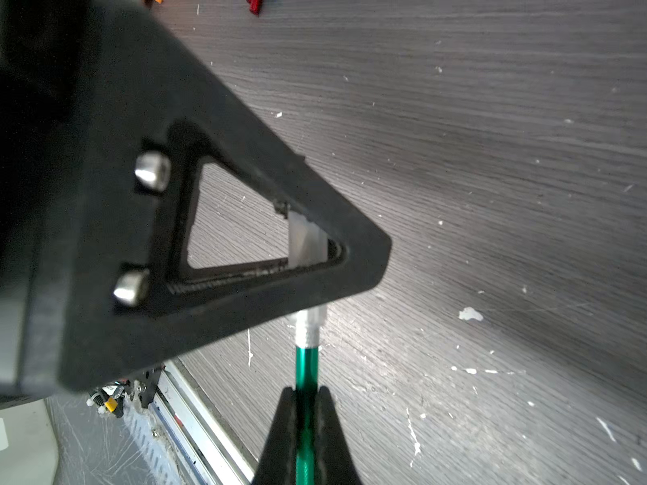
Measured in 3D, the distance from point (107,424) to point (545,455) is 49.8 centimetres.
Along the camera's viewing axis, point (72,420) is 43.2 centimetres out.
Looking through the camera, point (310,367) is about 8.4 centimetres away.
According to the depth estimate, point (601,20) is 13.0 centimetres from the camera.
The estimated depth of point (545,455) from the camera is 13.5 centimetres.
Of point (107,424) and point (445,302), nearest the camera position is point (445,302).
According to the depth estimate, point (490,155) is 15.0 centimetres from the camera.
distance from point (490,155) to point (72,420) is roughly 67.0 centimetres
